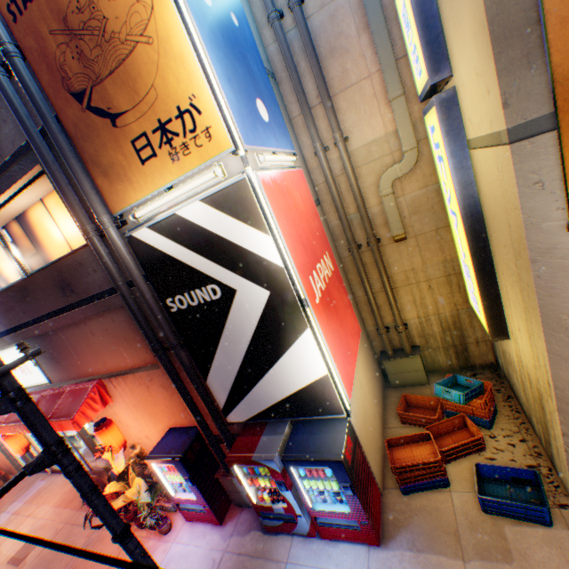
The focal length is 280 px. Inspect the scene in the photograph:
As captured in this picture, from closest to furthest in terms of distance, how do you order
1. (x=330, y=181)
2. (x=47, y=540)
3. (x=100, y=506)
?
(x=47, y=540)
(x=100, y=506)
(x=330, y=181)

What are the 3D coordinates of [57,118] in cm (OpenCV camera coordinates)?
(-383, -279, 479)

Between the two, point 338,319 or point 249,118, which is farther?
point 338,319

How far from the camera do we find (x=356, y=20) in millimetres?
5840

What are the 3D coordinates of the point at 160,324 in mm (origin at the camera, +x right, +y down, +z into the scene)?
(-2341, 747, 5371)

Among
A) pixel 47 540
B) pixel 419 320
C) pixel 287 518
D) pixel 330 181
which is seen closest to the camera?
pixel 47 540

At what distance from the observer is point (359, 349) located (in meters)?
7.13

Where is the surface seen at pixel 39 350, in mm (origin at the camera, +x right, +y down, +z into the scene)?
(-3498, 946, 4062)

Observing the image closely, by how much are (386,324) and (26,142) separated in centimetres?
901

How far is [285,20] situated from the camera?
20.4ft

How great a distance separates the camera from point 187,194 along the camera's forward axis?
14.3 feet

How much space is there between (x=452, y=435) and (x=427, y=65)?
281 inches

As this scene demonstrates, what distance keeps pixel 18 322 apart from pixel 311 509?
338 inches

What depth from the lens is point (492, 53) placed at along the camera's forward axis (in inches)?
113

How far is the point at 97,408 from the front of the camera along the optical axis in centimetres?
712

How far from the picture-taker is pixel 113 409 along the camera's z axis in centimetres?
777

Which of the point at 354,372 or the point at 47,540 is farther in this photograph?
the point at 354,372

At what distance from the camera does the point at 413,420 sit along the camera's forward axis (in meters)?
6.88

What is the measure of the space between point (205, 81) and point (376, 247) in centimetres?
505

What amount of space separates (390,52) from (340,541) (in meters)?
9.59

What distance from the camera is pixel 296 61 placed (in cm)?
643

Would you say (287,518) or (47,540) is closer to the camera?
(47,540)

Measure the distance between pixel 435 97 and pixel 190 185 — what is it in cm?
404
